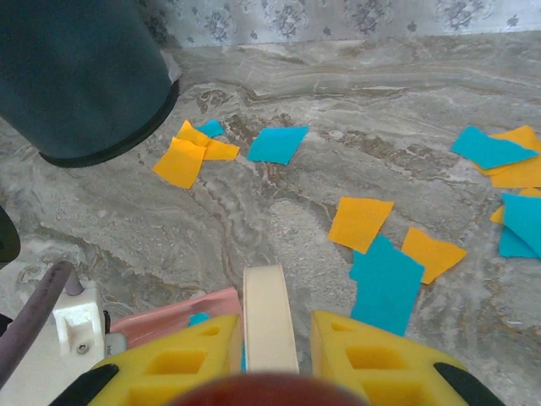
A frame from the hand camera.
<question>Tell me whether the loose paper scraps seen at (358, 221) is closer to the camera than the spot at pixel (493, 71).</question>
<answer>Yes.</answer>
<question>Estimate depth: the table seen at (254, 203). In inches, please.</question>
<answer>Approx. 13.9 inches.</answer>
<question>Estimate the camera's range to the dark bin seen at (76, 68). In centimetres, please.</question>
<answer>Approx. 36.0 centimetres.</answer>
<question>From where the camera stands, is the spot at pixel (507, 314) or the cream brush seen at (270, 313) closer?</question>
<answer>The cream brush seen at (270, 313).</answer>
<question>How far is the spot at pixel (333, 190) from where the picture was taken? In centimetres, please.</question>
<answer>Approx. 34.0 centimetres.</answer>
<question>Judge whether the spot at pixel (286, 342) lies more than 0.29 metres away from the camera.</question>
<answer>No.</answer>
